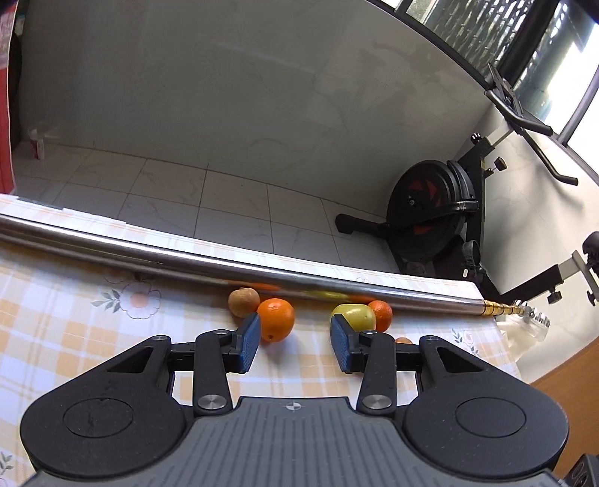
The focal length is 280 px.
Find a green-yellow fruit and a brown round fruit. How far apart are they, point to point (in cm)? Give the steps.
Green-yellow fruit: pixel (360, 317), depth ≈ 25.6 cm
Brown round fruit: pixel (244, 301), depth ≈ 24.1 cm
Gap in the image plane ≈ 10.8 cm
Depth gap = 25.6 - 24.1 = 1.5 cm
Total distance = sqrt(gap in the image plane^2 + depth gap^2) = sqrt(10.8^2 + 1.5^2) = 10.9 cm
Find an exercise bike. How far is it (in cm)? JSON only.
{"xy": [433, 229], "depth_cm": 104.9}
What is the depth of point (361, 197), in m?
1.460
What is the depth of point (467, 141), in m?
1.207
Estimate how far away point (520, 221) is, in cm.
89.9
